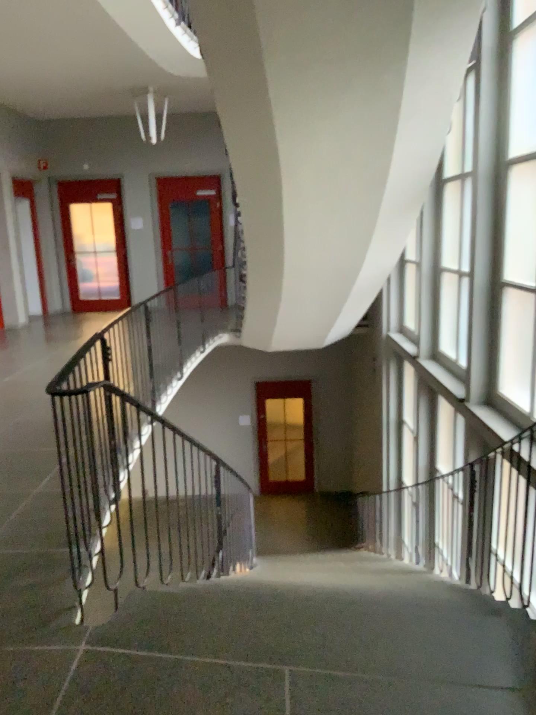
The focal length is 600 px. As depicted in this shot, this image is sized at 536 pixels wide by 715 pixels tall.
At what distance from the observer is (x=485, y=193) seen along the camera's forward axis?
446 centimetres

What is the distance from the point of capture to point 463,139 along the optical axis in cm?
456

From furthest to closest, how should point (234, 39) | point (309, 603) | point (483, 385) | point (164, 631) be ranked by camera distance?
1. point (483, 385)
2. point (234, 39)
3. point (309, 603)
4. point (164, 631)

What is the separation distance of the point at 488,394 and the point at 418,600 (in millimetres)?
2526

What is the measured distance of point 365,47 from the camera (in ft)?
10.5

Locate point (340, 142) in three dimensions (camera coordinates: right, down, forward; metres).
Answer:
(0.49, -1.37, 3.95)

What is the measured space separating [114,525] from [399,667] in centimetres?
134

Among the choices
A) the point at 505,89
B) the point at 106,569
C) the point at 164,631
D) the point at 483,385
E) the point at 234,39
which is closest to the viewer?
the point at 164,631

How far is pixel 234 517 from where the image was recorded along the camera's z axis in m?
4.60

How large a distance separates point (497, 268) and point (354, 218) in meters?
1.18

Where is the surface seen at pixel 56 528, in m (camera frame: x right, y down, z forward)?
(-1.05, 0.89, 2.98)

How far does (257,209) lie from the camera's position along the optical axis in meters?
4.69

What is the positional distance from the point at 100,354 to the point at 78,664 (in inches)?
63.6

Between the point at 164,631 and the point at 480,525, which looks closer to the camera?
the point at 164,631

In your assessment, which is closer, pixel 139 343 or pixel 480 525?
pixel 480 525

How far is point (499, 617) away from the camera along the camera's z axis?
2.24 meters

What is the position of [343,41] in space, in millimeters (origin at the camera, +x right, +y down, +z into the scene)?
(405, -1628, 3166)

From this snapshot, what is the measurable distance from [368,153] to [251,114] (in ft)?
2.76

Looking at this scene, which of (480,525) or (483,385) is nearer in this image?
(480,525)

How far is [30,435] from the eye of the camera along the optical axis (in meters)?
4.42

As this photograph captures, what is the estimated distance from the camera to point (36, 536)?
289 centimetres

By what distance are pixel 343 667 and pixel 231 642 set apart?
39cm

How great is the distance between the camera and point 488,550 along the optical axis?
330 cm
